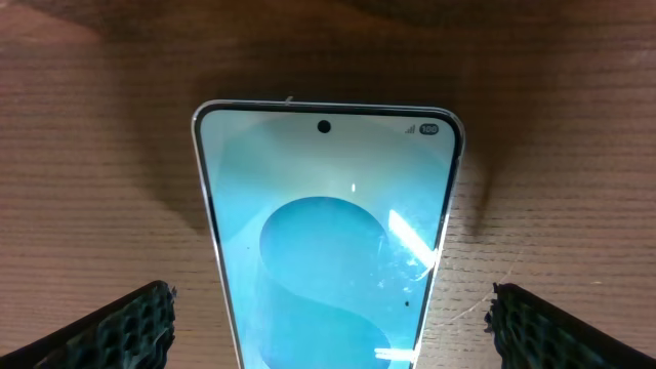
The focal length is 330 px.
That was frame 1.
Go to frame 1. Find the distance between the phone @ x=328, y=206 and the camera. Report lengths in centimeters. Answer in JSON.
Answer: {"value_cm": 9.6}
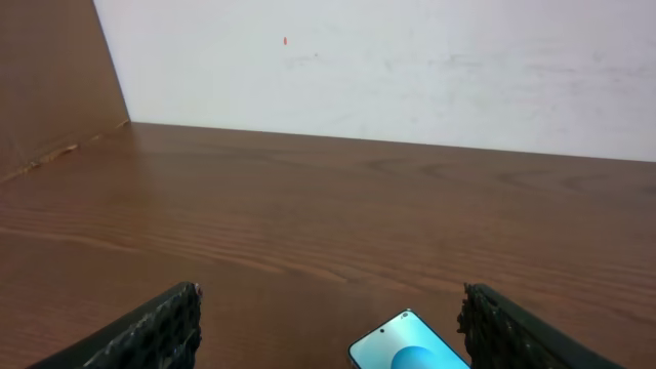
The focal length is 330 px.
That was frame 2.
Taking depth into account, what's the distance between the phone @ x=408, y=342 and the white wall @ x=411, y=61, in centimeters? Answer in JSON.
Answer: {"value_cm": 42.6}
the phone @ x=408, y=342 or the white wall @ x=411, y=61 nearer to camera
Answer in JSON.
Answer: {"value": "phone"}
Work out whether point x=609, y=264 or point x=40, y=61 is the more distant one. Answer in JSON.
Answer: {"value": "point x=40, y=61"}
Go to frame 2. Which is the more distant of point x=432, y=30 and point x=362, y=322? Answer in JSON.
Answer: {"value": "point x=432, y=30"}
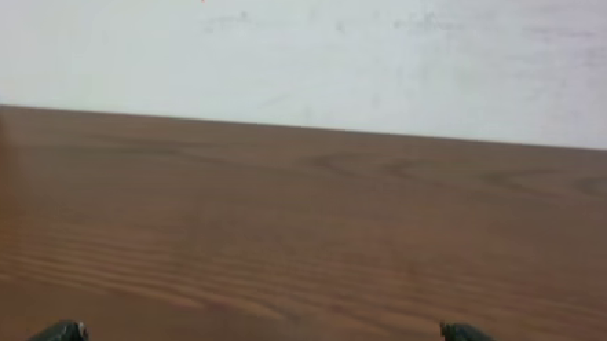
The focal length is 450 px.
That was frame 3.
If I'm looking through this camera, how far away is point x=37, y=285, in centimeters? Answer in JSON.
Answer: {"value_cm": 32.4}
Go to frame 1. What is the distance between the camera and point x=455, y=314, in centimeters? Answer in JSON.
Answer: {"value_cm": 12.1}
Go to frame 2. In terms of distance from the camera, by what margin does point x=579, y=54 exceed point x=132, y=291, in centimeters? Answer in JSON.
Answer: {"value_cm": 18.4}
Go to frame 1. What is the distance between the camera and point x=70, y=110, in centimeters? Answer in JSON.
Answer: {"value_cm": 9.2}
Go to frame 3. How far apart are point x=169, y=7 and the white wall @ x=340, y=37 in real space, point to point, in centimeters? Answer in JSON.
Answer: {"value_cm": 21.7}
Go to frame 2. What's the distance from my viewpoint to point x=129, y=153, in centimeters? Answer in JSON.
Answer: {"value_cm": 55.5}
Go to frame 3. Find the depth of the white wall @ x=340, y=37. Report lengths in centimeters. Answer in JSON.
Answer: {"value_cm": 55.9}
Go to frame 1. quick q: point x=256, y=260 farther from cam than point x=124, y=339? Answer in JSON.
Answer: {"value": true}
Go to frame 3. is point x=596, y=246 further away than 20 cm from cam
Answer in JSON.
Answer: {"value": true}
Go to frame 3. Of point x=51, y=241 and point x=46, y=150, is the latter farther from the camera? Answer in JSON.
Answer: {"value": true}
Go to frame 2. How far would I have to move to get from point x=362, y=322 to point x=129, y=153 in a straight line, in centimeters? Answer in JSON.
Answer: {"value_cm": 48.7}
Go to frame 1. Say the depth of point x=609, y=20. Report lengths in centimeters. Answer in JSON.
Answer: {"value_cm": 7.4}
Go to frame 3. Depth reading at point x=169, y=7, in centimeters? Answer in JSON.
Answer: {"value_cm": 55.7}
